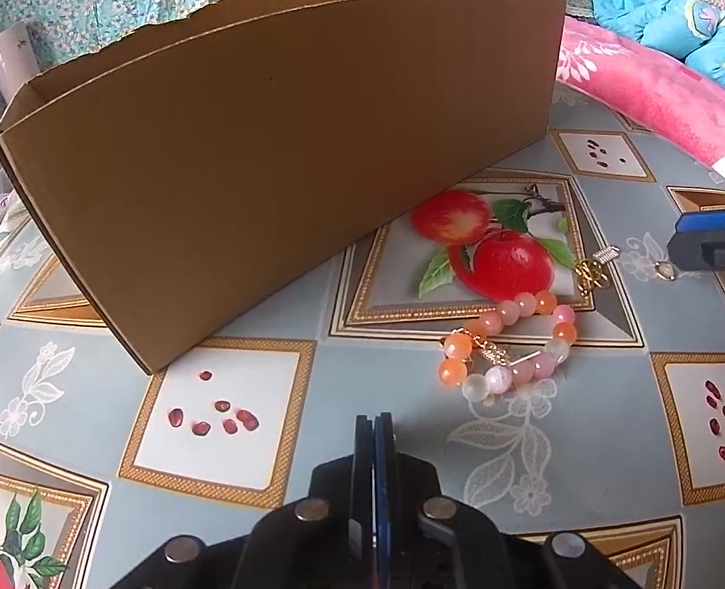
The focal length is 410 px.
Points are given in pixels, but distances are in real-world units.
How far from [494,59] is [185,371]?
0.209 metres

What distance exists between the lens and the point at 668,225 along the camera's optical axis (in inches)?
7.74

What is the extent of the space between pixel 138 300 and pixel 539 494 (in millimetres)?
150

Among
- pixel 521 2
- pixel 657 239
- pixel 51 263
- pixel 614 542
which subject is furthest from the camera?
pixel 51 263

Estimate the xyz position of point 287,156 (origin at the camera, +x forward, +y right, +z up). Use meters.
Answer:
(0.139, -0.027, 0.050)

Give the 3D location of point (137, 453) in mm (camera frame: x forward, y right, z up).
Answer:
(129, -86, -58)

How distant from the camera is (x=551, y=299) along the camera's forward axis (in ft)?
0.511

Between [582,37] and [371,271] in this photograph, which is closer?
[371,271]

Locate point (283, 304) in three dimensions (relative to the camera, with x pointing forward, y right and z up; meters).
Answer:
(0.174, -0.034, -0.004)

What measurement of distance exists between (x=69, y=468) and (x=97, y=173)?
0.381ft

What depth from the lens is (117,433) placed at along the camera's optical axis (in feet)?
0.443

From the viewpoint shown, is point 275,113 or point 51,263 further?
point 51,263

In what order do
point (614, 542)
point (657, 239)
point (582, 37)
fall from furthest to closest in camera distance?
point (582, 37) > point (657, 239) > point (614, 542)

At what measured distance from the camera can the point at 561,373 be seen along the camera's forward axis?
5.52 inches

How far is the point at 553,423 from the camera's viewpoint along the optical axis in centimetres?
12.7

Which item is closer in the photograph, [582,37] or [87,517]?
[87,517]

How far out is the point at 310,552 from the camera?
0.067 meters

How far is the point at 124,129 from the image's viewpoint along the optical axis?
0.094 m

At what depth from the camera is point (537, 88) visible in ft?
0.734

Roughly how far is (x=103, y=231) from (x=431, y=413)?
0.403 ft

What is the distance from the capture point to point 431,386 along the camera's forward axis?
0.142 meters

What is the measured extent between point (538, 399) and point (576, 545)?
7.9 centimetres

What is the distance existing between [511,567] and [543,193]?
21.2 centimetres
